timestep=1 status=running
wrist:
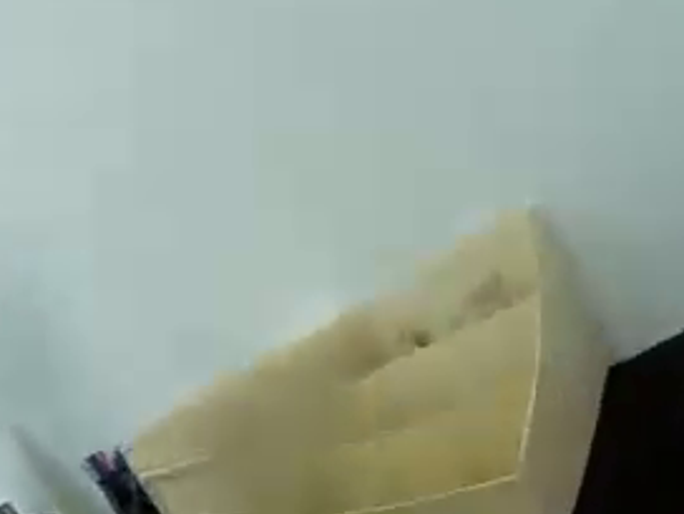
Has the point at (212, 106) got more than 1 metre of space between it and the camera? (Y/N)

N

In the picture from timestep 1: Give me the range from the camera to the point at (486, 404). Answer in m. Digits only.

0.348

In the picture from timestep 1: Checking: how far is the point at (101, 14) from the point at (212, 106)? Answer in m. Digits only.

0.228

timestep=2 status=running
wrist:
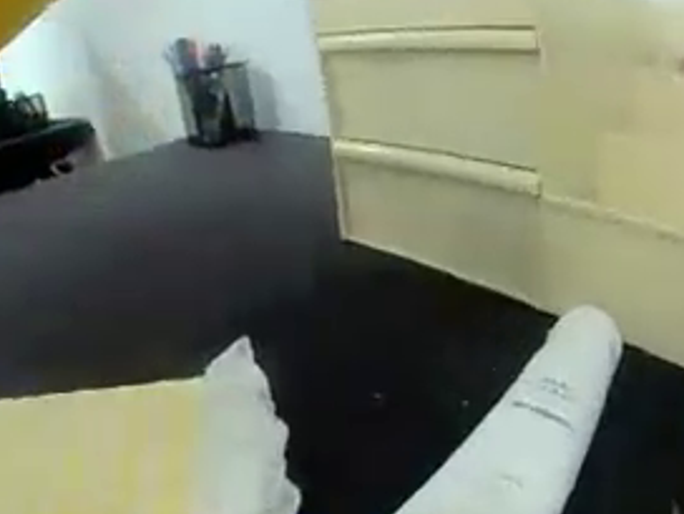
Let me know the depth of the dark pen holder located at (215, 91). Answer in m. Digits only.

0.622

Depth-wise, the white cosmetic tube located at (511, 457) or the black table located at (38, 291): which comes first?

white cosmetic tube

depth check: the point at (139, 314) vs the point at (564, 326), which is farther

point at (139, 314)

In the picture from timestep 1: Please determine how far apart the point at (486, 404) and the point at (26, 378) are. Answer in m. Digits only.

1.085

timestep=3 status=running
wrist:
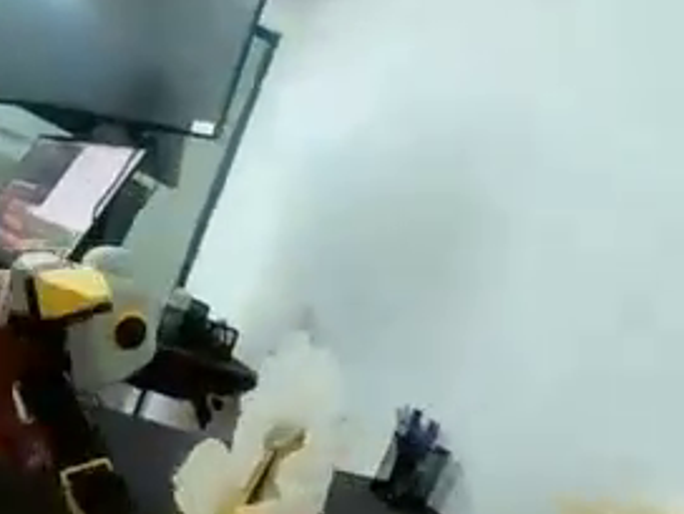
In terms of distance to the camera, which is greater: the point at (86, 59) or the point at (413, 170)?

point at (413, 170)

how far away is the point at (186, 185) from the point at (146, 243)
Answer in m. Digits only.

0.360

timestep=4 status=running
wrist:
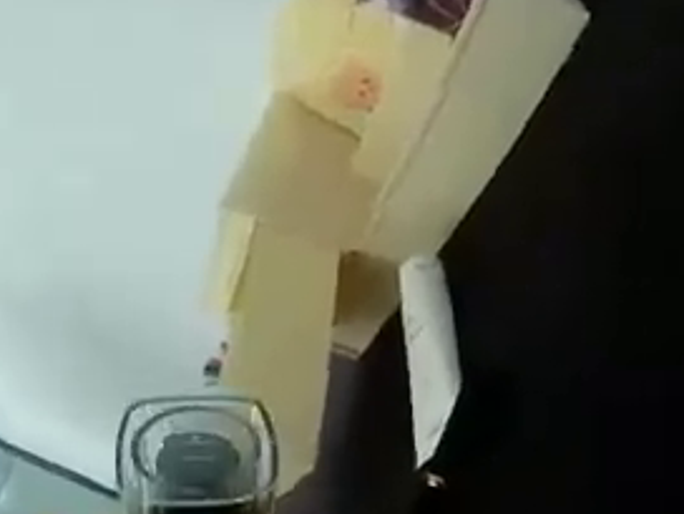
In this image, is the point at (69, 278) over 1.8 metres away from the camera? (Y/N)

N

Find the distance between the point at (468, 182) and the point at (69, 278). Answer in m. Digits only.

0.803

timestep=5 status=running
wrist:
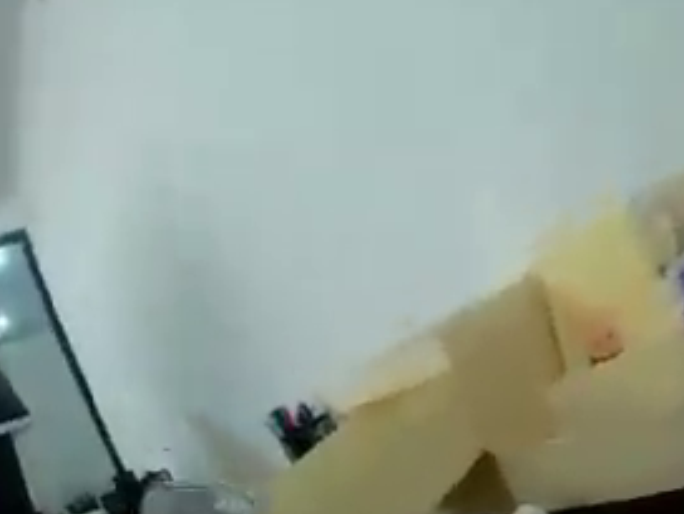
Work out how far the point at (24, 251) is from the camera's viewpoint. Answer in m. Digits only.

2.452

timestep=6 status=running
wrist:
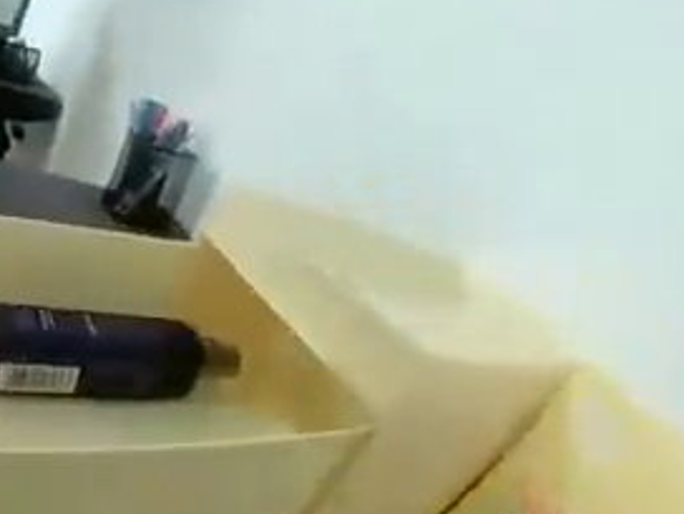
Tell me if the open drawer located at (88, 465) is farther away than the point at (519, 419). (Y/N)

N

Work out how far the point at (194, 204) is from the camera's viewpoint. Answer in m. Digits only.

0.637

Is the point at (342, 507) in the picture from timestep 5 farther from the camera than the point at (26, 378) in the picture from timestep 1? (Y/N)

N

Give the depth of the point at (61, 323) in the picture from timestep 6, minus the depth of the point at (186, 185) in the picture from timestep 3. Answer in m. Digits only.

-2.436

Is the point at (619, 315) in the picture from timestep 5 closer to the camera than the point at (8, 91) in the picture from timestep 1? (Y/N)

Y

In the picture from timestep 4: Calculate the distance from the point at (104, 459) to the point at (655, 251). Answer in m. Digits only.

2.173

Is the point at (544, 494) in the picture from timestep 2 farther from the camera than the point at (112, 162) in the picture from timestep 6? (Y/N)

N

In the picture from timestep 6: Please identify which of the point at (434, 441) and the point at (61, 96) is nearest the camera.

point at (434, 441)

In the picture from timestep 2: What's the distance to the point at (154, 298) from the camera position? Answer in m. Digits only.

0.270

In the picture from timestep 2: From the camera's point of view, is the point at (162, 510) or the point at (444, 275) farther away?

point at (444, 275)

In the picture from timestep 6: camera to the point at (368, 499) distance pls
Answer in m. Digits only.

0.178

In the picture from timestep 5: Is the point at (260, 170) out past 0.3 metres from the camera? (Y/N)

Y

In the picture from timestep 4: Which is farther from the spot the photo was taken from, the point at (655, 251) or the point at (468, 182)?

point at (468, 182)

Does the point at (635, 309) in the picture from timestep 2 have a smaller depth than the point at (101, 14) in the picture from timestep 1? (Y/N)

Y

